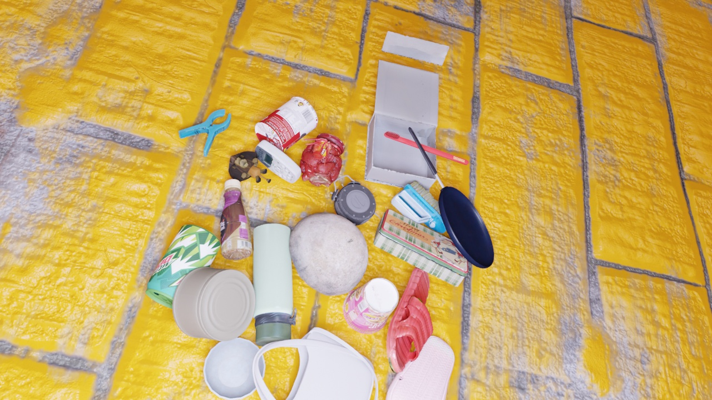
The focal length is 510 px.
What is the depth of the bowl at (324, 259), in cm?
102.1
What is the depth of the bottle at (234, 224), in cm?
103.4
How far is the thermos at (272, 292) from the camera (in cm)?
98.3
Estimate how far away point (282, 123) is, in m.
1.11
